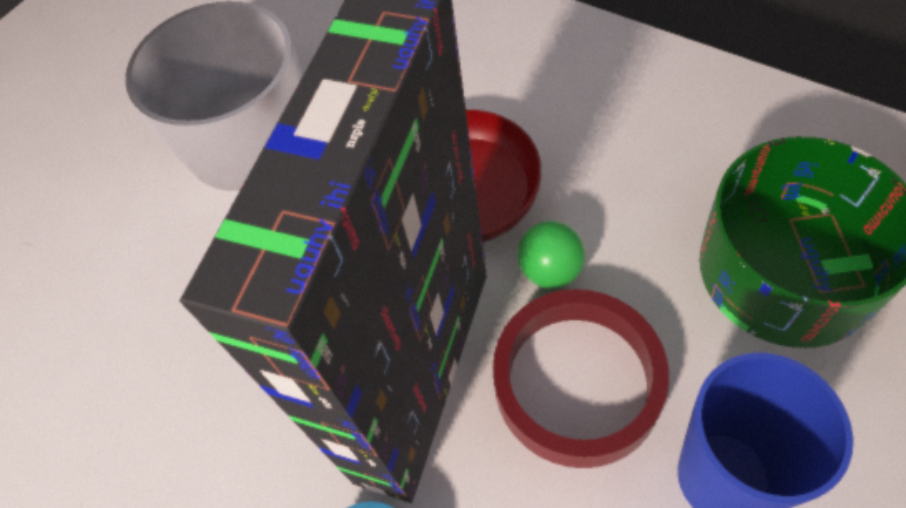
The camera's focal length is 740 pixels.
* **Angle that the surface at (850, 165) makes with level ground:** 89°
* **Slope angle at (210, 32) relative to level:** 88°
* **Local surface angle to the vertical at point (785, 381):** 4°
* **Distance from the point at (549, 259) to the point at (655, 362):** 7.9 centimeters
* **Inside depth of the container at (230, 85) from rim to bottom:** 7.4 centimeters
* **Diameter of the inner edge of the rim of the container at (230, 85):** 9.8 centimeters
